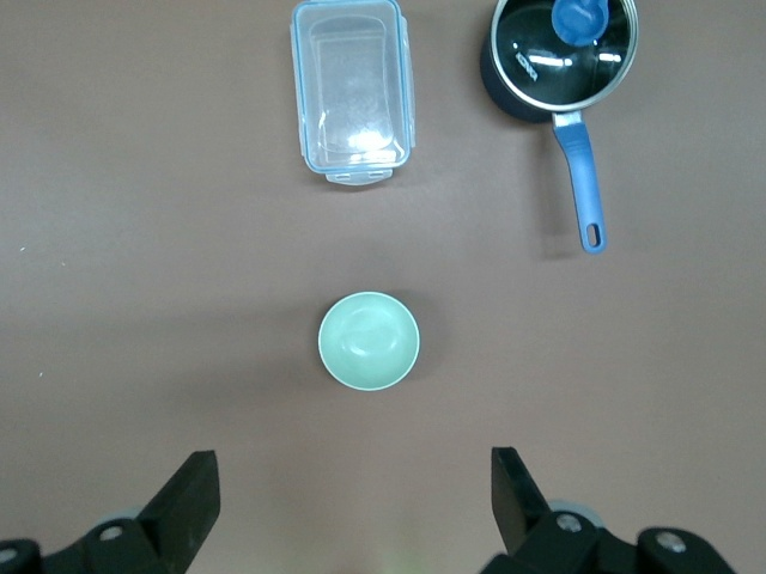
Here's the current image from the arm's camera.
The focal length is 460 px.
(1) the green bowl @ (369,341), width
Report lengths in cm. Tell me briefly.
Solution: The physical width of the green bowl @ (369,341) comes out to 13.8 cm.
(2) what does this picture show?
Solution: it shows a robot's black gripper over a plain surface with a mint green bowl, a clear plastic container and a lidded pot with a blue handle.
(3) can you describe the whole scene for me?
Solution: a few kitchen items sit spread out on a plain brownish-grey surface: a clear container with a light blue rim, a dark pot with a glass lid and blue handle, and a small pale green bowl near the middle. two black gripper parts reach in from the bottom corners, and nothing is being held.
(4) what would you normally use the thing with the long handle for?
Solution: it's a pot, normally used for heating or cooking food on a stove.
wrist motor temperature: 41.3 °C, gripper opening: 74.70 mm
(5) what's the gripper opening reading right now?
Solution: 74.70 mm
